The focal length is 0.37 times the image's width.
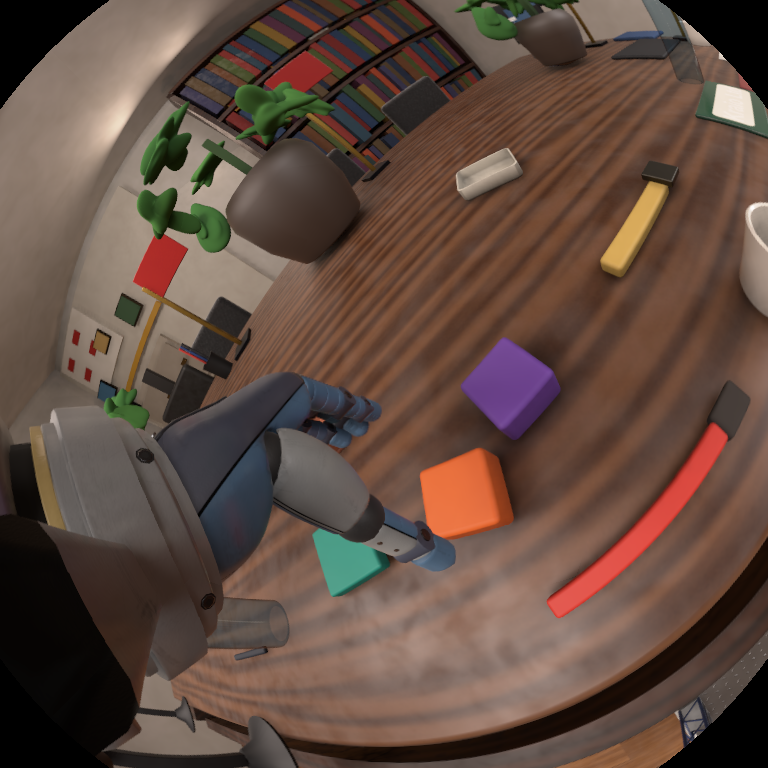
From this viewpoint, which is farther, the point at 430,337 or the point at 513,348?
the point at 430,337

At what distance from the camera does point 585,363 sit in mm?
163

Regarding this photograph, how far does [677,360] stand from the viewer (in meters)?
0.112

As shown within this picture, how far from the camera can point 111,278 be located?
85.03 inches

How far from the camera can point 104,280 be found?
6.946 feet

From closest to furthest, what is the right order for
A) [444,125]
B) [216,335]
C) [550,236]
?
[550,236] → [444,125] → [216,335]

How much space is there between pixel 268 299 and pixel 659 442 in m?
1.138

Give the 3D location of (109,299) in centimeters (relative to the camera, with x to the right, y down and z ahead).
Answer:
(-344.8, -106.2, 226.8)

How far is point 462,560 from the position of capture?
0.167 m

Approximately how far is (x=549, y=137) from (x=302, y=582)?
715mm

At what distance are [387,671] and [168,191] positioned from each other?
84.6cm

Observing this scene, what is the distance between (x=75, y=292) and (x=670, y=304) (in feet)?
15.335

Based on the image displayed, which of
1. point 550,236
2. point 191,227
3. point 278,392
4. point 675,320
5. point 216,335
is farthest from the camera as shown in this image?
point 216,335

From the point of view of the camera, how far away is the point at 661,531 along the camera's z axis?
81mm

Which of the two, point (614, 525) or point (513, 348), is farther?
point (513, 348)

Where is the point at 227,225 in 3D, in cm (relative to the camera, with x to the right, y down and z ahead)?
(-44.3, -44.9, 63.4)

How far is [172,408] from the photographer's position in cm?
185.5

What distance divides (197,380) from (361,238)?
6.190 ft

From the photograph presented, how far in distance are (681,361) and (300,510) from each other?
0.731 feet

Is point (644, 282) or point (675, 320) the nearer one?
point (675, 320)

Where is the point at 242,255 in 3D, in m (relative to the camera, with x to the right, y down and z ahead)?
(-1.715, -1.557, 2.913)

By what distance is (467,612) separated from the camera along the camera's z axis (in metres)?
0.143

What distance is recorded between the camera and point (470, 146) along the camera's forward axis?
1.428ft
